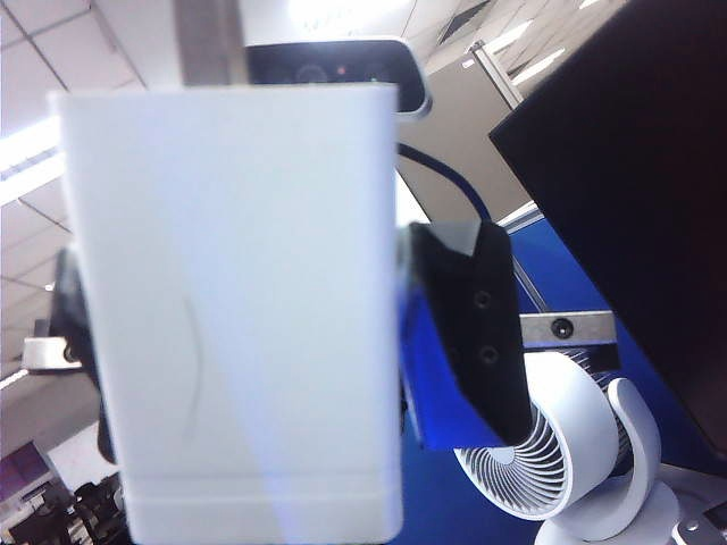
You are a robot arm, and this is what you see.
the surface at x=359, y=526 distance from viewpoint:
8cm
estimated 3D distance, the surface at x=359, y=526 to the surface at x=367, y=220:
4cm
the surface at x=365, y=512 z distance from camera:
7cm
